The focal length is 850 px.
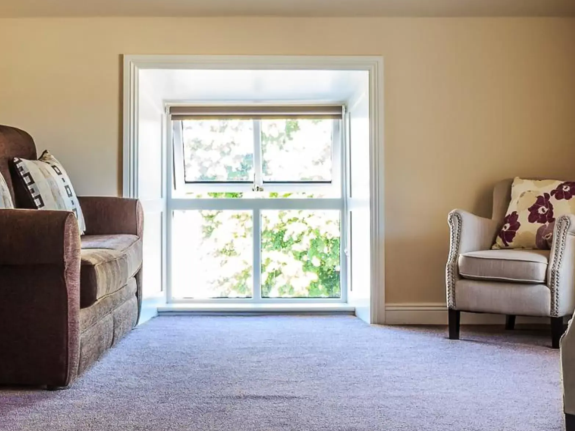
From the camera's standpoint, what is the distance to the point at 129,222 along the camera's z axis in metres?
4.78

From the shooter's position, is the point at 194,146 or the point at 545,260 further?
the point at 194,146

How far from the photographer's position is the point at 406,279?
5.22 m

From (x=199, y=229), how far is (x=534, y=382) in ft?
9.86

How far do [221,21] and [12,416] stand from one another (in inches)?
117

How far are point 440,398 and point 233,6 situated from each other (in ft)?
9.03

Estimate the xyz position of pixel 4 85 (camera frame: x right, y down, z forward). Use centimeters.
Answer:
(-169, -78, 498)

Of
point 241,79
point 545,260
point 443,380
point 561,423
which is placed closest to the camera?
point 561,423

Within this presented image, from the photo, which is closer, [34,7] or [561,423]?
[561,423]

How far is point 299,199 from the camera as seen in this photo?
6082mm

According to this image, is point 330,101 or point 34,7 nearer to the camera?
point 34,7

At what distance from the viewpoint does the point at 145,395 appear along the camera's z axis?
10.5 feet

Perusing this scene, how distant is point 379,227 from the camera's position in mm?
5199

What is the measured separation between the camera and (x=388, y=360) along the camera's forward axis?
159 inches

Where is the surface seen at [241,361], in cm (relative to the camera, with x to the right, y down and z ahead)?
(-21, 67, 393)

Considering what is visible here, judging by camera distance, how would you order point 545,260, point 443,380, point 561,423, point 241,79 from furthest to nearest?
point 241,79 > point 545,260 > point 443,380 > point 561,423

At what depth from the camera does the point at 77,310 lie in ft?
10.7

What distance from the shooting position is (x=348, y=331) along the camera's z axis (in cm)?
490

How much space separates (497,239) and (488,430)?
7.69ft

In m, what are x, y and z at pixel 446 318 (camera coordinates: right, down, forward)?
(0.95, 0.62, 5.28)

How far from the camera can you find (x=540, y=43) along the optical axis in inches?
207

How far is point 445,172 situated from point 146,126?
1.85 m

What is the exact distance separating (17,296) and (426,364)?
1.87m
